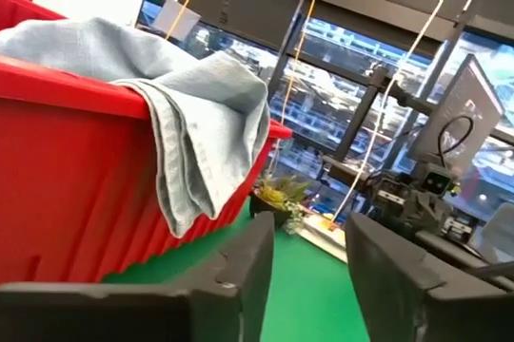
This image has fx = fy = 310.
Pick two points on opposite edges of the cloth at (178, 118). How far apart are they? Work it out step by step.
True span ≈ 22.8 cm
Opposite edges: (82, 21), (242, 182)
Span in the image = √((242 − 82)² + (182 − 21)²) = 227 px
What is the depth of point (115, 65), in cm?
32.5
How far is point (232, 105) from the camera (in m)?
0.325
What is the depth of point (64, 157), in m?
0.197
